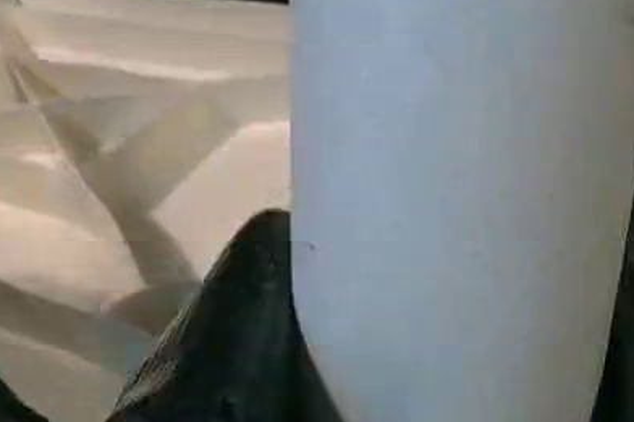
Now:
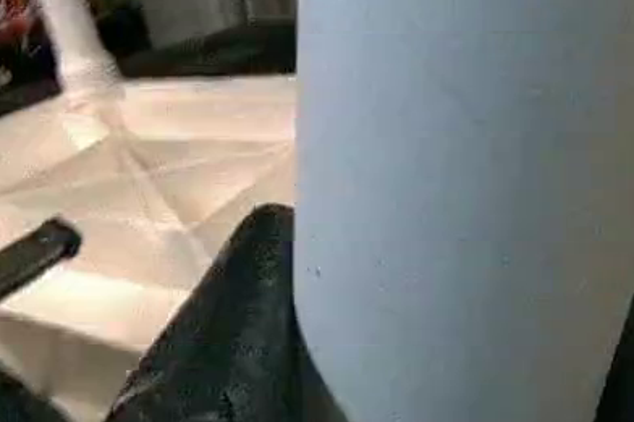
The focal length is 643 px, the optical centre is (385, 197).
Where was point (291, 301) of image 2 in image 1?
on the gripper
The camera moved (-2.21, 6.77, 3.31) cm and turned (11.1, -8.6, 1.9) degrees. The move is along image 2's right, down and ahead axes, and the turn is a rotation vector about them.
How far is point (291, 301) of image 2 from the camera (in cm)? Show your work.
Match in image 1: it moves with the camera, so can't triangulate
Estimated depth: about 7.2 cm
